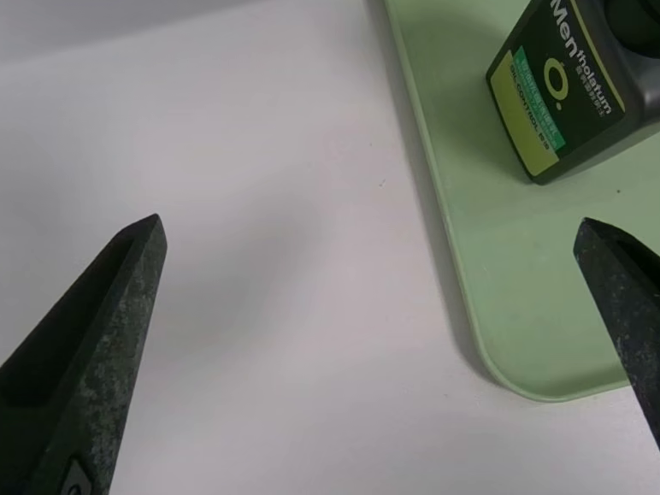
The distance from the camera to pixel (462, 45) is 27.6 cm.
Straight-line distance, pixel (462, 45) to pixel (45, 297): 24.0 cm.
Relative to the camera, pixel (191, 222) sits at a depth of 26.9 cm.
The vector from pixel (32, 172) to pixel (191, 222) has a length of 8.5 cm.
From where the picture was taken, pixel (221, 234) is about 26.8 cm away.
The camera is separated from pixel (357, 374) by 25.8 cm.
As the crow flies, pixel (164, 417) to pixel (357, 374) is 9.3 cm.
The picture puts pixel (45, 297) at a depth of 26.6 cm.
